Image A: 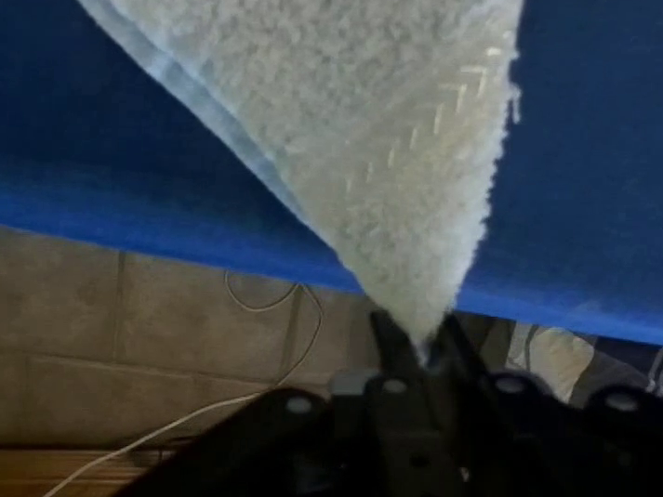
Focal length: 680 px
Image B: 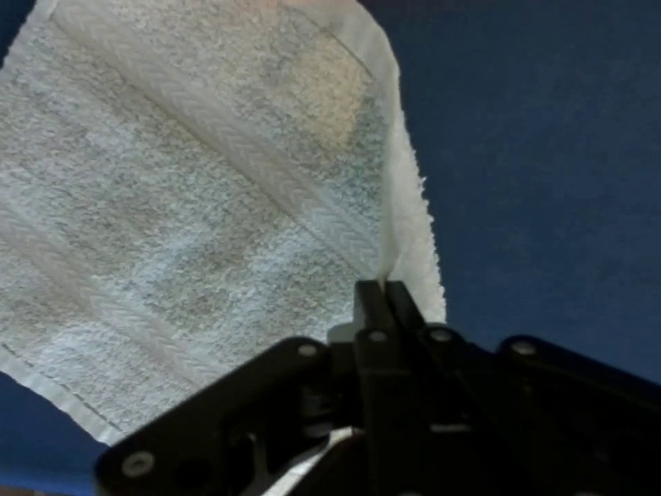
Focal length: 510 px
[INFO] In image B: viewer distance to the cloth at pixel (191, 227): 8.5 inches
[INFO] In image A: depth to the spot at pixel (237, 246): 6.3 inches
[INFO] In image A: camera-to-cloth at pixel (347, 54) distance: 5.5 inches
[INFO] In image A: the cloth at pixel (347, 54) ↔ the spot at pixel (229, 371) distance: 45.3 inches
